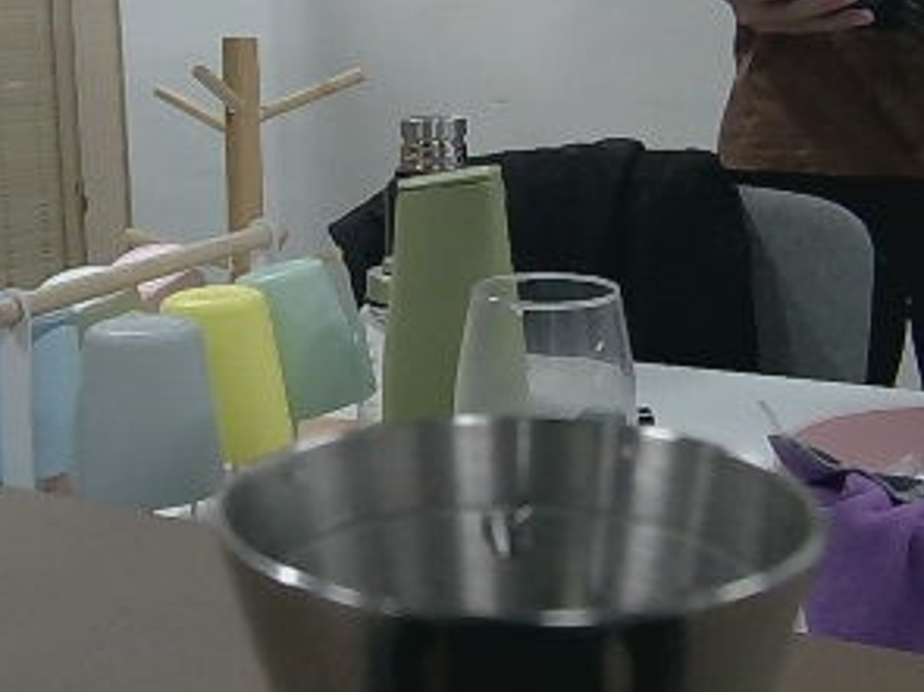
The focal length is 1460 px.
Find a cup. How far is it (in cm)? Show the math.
Location: (145, 452)
Edges: (79, 411), (214, 411)
Apparent size = 214 - 79 = 135 px
True size ≈ 6.4 cm
Depth = focal length · true size / apparent size = 1460 · 6.4 / 135 = 69.2 cm
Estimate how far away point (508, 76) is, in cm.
261.4
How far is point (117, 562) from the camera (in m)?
0.564
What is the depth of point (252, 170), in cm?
97.5
